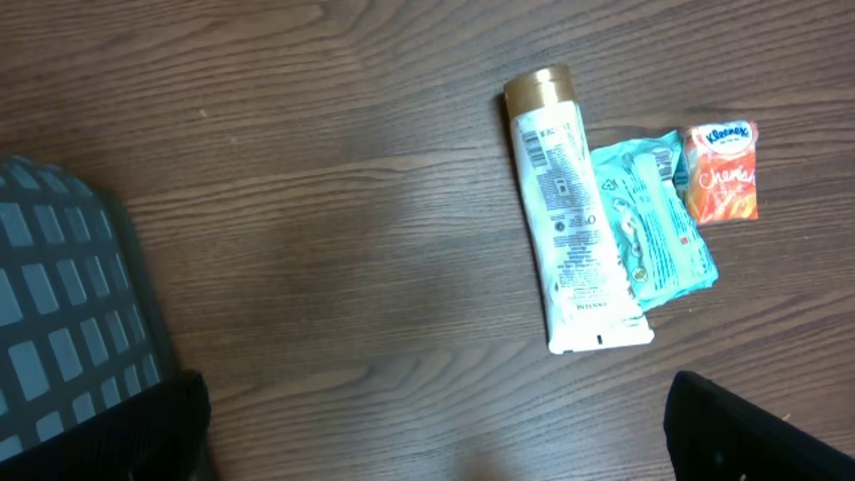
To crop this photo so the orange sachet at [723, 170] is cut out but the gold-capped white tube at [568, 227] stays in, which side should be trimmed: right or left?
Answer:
Right
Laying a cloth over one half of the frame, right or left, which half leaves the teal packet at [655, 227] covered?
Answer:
Right
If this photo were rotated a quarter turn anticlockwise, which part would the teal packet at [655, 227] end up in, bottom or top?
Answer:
Top
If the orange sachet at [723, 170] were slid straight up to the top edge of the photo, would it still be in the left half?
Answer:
No
